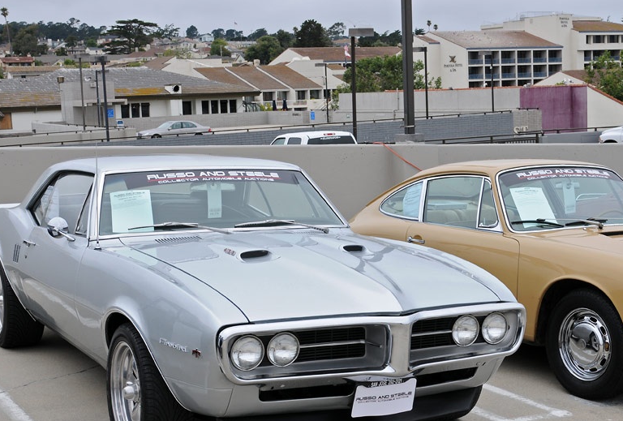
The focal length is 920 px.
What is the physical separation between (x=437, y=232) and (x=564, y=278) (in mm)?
1426

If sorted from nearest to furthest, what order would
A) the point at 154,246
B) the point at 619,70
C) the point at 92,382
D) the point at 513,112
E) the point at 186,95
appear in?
1. the point at 154,246
2. the point at 92,382
3. the point at 513,112
4. the point at 619,70
5. the point at 186,95

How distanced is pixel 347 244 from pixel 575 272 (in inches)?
64.4

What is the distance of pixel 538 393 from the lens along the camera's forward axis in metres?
6.00

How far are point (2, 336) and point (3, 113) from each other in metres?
71.3

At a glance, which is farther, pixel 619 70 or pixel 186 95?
pixel 186 95

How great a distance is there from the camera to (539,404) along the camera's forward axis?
5.74 metres

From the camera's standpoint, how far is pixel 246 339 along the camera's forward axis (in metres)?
4.04

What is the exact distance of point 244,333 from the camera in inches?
157

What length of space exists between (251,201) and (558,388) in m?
2.41

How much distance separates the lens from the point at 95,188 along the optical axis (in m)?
5.67

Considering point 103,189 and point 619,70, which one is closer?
point 103,189

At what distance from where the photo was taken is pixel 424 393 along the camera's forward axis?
4.45 m

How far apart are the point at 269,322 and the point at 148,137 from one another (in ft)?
144

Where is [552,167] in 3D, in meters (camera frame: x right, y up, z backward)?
(1.84, 0.33, -6.95)

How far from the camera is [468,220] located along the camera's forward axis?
7.02 m

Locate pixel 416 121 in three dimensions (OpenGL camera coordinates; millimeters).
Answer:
(5262, 4467, -45814)

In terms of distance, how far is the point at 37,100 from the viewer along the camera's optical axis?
77.3 metres

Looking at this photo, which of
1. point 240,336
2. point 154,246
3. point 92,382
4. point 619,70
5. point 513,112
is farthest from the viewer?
point 619,70

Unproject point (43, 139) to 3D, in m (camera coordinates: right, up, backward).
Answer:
(-13.31, 3.50, -46.05)

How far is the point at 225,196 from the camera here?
5.81m

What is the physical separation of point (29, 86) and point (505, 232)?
78.9 meters

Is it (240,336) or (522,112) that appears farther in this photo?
(522,112)
